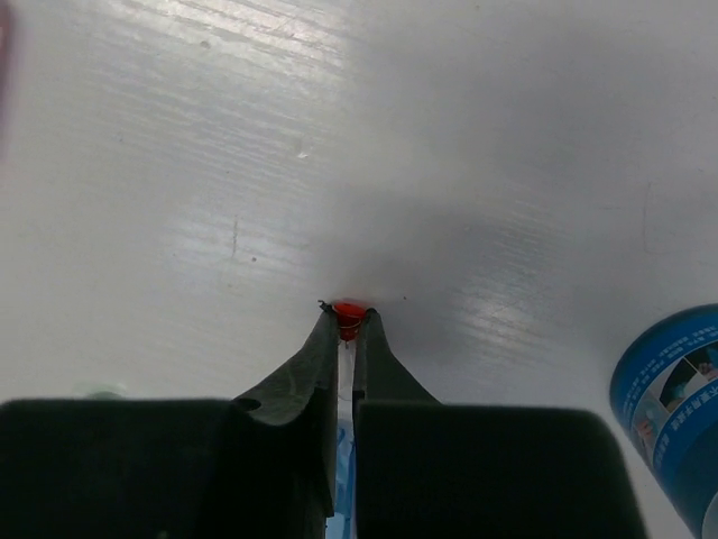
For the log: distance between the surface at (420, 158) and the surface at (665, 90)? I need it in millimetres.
69 millimetres

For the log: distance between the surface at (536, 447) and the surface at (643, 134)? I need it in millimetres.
124 millimetres

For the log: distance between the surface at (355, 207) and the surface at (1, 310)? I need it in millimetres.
134 millimetres

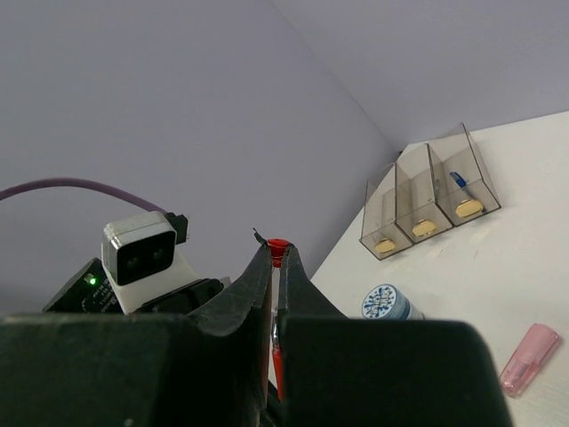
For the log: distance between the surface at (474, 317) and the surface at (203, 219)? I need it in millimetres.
540 millimetres

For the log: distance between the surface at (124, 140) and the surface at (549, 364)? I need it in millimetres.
744 millimetres

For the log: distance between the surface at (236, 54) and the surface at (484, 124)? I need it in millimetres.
564 millimetres

